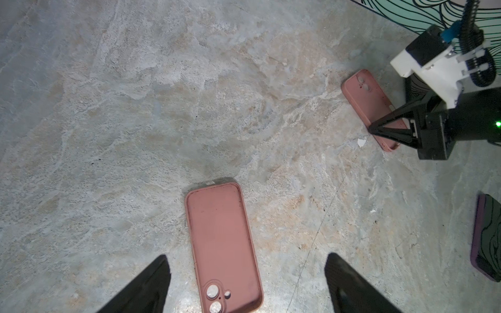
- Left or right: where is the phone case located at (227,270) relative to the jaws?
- To reach the phone case located at (227,270), the hand has to go left.
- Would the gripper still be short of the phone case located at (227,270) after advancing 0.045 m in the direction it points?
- yes
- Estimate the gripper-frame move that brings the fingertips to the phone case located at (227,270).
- Measured from the fingertips in the end effector's frame, the phone case located at (227,270) lies 0.023 m to the left, 0.125 m down and 0.079 m forward.
